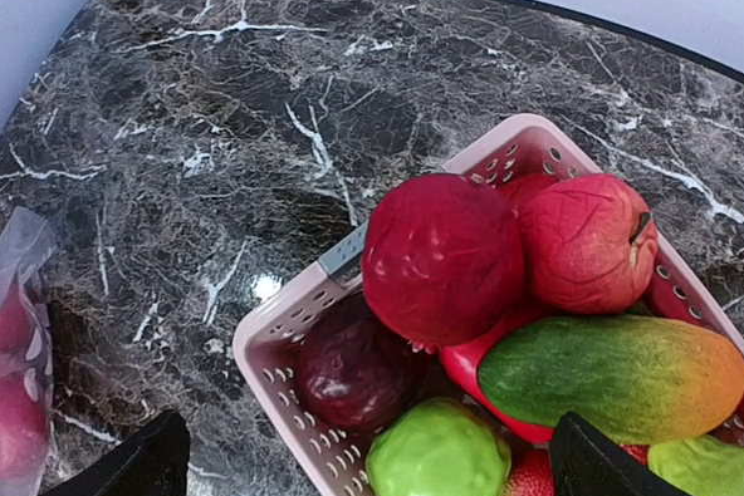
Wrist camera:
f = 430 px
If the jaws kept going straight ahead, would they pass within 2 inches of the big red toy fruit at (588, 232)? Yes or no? No.
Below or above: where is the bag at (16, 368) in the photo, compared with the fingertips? Above.
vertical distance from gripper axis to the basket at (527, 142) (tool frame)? 1.2 inches up.
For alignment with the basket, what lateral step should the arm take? 3.4 inches right.
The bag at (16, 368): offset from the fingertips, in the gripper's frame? 10.8 inches left, 4.7 inches down, 4.3 inches forward.
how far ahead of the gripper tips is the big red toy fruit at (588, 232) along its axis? 3.0 inches.
